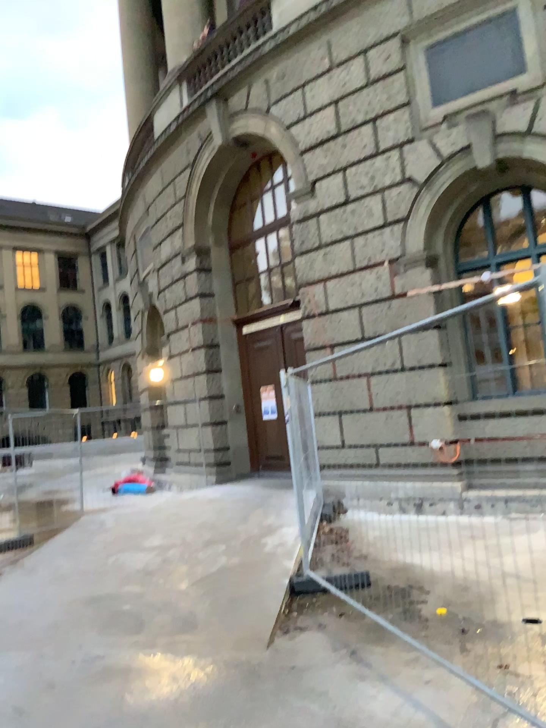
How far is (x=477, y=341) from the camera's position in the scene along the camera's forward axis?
279cm

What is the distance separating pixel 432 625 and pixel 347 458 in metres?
1.35

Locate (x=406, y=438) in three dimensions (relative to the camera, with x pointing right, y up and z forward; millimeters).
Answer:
(774, -470, 3467)

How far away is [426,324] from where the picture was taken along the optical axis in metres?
3.18

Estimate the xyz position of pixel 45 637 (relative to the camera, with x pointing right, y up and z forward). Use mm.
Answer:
(-1617, -2008, 4320)

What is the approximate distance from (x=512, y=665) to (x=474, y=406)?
1.40m

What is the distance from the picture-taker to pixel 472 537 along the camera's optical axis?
2.93 m

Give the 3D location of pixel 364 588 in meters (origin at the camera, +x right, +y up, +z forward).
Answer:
(0.65, -1.63, 4.23)

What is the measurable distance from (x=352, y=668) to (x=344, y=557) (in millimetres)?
1052

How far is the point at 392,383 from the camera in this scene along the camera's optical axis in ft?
11.9

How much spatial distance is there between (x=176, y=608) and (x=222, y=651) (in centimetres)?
92

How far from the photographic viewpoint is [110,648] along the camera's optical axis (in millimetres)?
4098

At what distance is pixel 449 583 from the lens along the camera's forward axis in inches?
123

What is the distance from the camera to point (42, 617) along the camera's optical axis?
15.4ft

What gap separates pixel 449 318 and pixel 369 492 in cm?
153

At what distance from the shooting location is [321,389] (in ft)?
15.9

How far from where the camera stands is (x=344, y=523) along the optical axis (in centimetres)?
457
